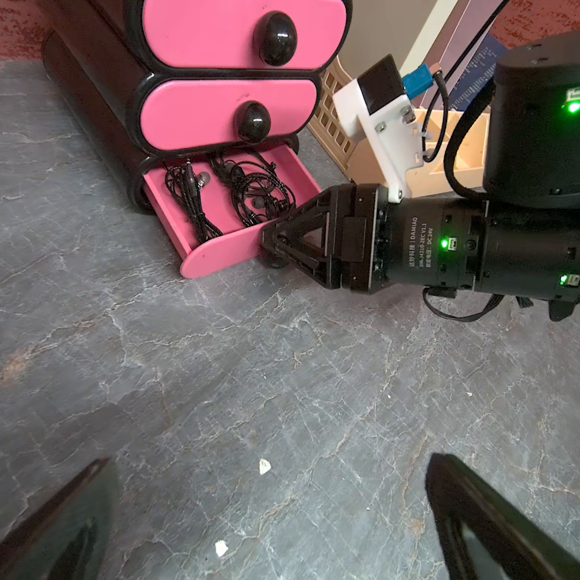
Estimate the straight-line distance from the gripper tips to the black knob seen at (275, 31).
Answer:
246mm, roughly.
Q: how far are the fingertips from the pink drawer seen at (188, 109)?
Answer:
Around 235mm, I'd say.
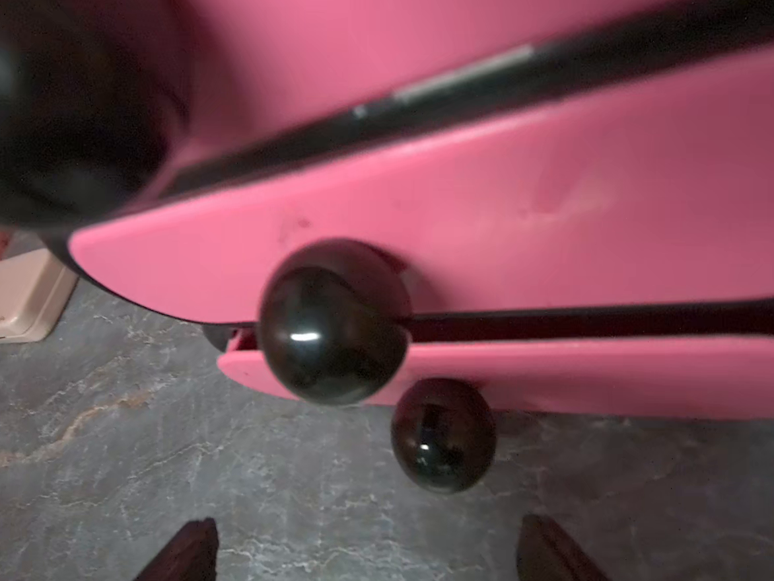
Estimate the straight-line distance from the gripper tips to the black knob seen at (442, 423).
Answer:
37mm, roughly.
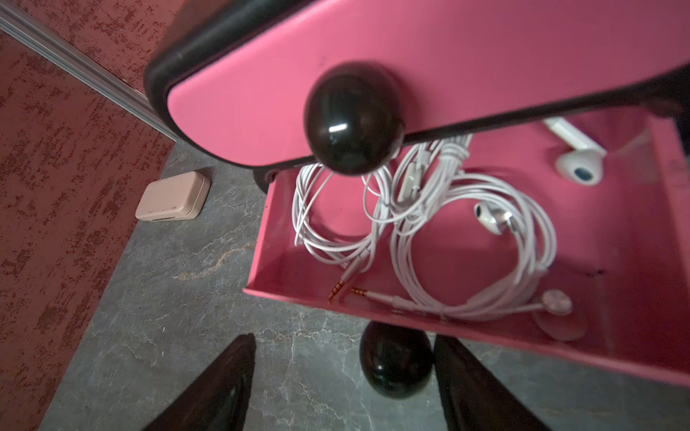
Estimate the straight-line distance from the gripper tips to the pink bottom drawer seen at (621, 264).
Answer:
118mm, roughly.
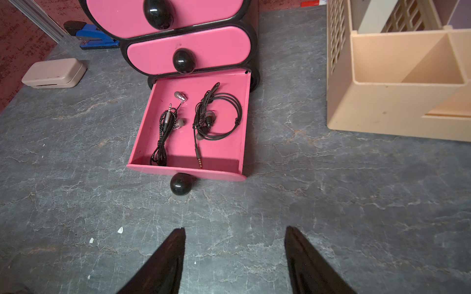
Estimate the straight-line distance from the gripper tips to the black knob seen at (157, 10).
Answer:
204mm, roughly.
